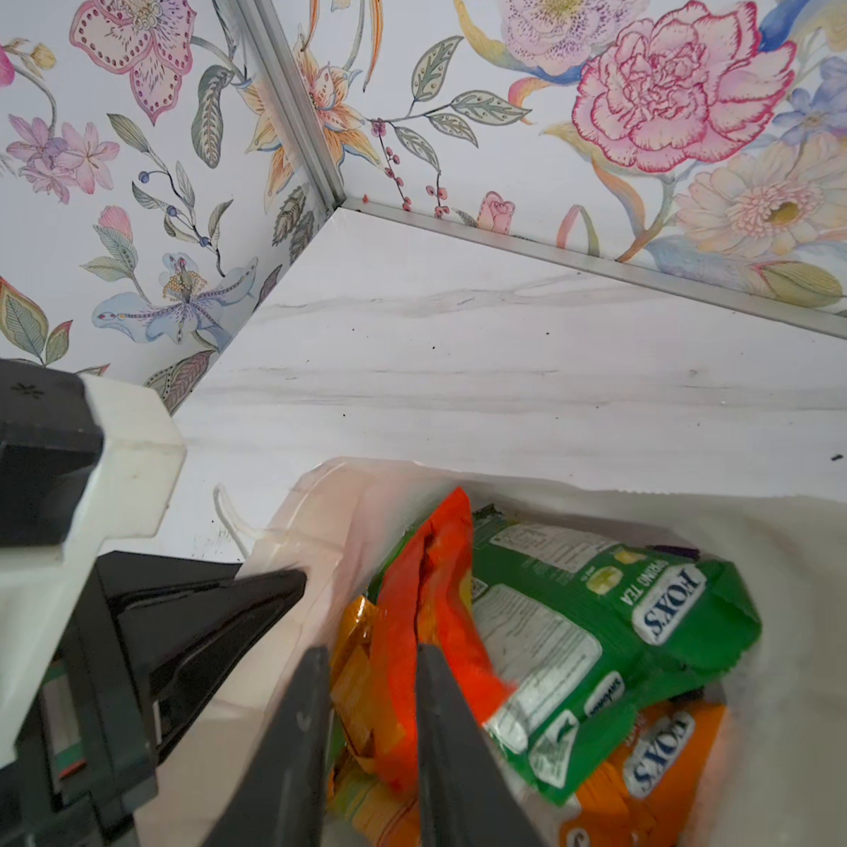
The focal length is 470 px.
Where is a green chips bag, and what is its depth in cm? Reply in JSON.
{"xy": [608, 625], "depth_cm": 20.7}
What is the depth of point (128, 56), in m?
0.490
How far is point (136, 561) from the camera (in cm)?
17.1
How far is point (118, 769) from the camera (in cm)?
12.2
